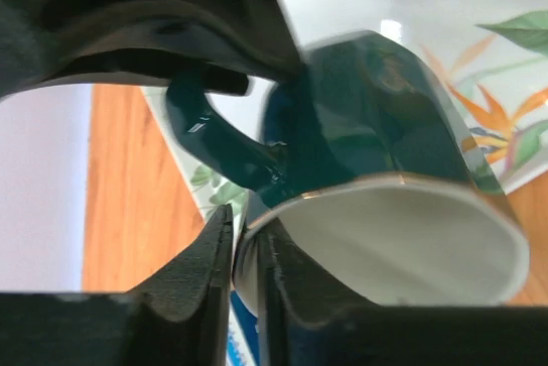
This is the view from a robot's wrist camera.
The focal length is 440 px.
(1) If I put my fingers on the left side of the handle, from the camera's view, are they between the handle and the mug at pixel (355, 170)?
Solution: No
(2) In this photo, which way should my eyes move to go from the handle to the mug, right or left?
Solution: Right
